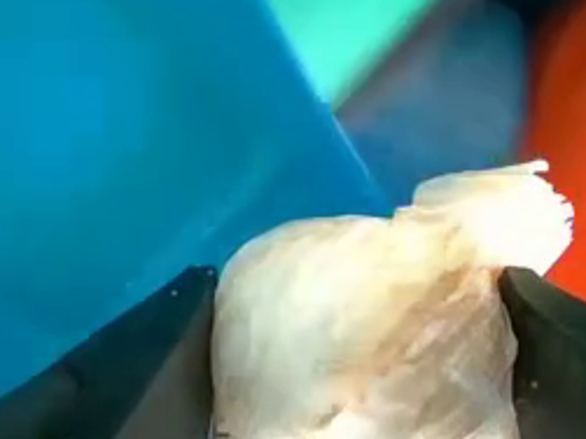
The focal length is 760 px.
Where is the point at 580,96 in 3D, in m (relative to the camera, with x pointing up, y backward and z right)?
(0.078, -0.481, 0.182)

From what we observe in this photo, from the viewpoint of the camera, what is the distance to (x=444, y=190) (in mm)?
114

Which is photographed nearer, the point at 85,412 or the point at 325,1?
the point at 85,412

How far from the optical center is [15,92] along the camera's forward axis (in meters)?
0.236

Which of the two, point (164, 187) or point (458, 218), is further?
point (164, 187)

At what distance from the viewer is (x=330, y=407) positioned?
91 mm

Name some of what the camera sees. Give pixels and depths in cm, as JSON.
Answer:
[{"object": "white garlic bulb", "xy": [363, 372], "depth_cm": 9.2}]

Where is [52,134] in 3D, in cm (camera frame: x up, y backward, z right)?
(2.9, -25.2, -8.2)

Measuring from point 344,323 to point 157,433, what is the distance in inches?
1.20

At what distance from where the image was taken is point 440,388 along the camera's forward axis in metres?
0.096

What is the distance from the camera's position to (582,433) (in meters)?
0.077

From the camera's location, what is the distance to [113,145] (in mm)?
267

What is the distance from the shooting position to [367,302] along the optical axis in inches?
3.73

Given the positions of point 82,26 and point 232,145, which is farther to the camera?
point 232,145

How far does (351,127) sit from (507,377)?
0.249 m

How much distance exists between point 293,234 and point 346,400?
0.024m

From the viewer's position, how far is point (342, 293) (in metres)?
0.096

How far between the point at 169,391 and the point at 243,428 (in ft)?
0.076
